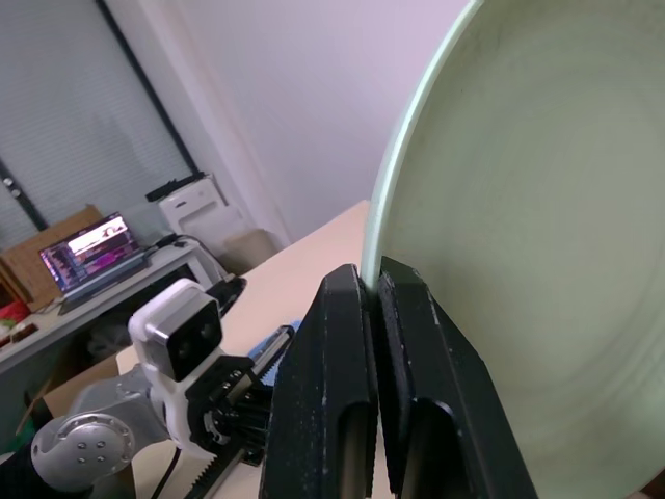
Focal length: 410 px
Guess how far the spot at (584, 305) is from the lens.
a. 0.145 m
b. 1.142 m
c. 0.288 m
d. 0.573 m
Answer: a.
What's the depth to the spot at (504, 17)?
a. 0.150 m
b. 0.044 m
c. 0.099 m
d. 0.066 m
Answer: c.
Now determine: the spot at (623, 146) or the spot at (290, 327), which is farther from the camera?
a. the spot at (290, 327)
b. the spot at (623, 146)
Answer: a.
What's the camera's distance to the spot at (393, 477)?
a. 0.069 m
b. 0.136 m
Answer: a.
